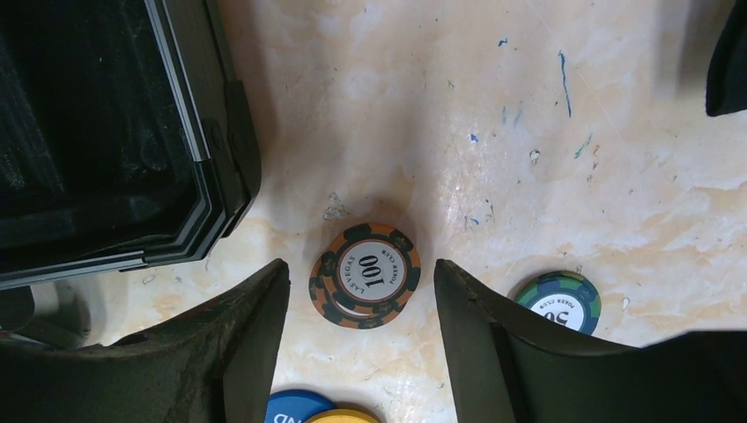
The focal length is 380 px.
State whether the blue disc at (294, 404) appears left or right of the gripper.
left
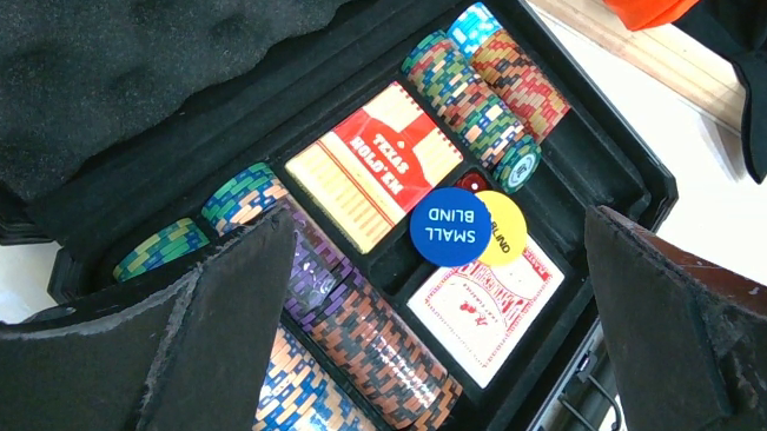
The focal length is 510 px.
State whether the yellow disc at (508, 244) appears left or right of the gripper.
right
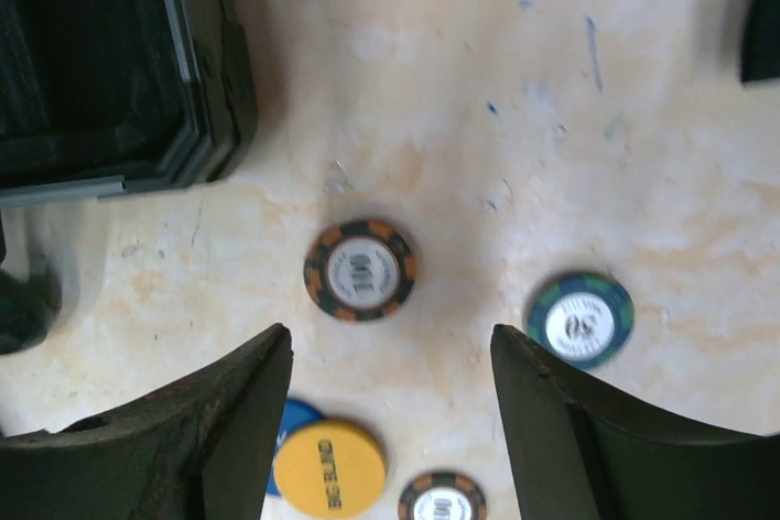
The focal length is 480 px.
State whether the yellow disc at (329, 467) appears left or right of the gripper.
left
